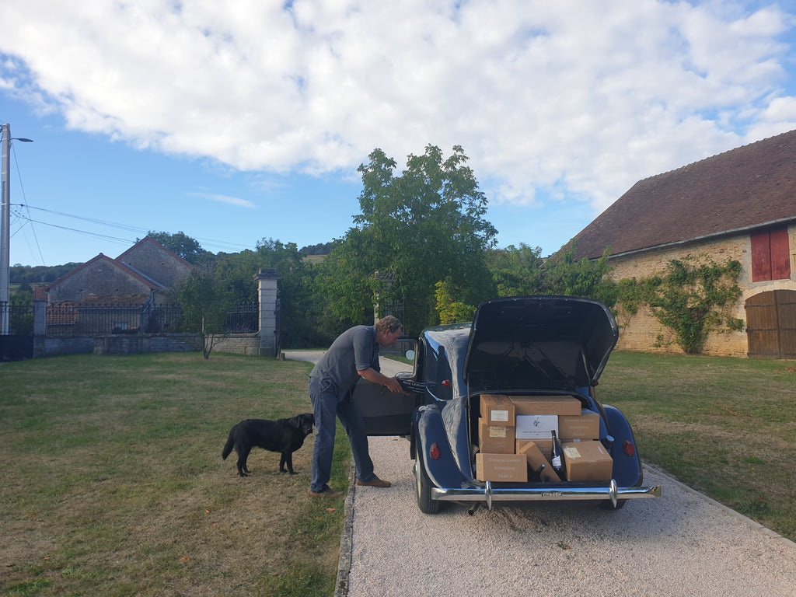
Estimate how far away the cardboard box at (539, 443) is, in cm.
430.1
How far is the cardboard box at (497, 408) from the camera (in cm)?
419.1
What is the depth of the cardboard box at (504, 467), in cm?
392.8
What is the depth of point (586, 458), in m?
3.959
